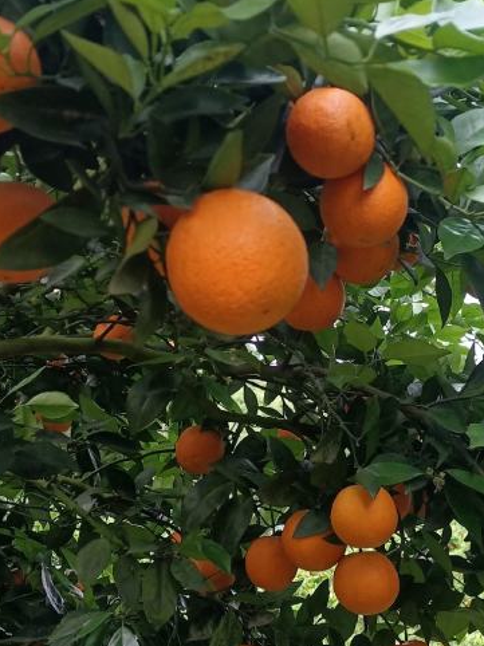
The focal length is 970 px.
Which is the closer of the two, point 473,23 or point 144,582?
point 473,23

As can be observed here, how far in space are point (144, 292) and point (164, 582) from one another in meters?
0.67

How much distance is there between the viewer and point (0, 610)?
4.97ft

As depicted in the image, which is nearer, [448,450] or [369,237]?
[369,237]

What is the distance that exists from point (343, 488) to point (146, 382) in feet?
0.92

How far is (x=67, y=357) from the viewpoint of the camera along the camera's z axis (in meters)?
1.29

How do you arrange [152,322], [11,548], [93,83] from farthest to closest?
[11,548] → [152,322] → [93,83]

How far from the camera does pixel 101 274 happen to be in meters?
0.95

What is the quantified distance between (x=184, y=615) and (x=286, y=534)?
13.5 inches

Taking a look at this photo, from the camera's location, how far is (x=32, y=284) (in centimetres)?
104

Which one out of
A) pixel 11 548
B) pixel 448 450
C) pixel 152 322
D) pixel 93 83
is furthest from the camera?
pixel 11 548

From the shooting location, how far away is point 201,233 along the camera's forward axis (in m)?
0.56

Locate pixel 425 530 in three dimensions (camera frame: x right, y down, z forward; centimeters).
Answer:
(22, 25, 114)

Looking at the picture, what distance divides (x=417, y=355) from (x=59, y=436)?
0.55 metres

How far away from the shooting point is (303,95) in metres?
0.63

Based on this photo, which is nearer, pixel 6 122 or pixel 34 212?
pixel 6 122

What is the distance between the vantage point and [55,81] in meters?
0.56

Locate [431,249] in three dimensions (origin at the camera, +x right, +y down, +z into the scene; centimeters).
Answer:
(18, -7, 93)

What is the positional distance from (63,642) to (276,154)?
843mm

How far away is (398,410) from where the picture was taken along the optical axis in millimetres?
1145

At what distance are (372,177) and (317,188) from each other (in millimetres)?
83

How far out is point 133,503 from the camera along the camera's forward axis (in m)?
1.38

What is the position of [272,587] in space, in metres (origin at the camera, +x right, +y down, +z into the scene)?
(0.04, 0.35, 1.28)
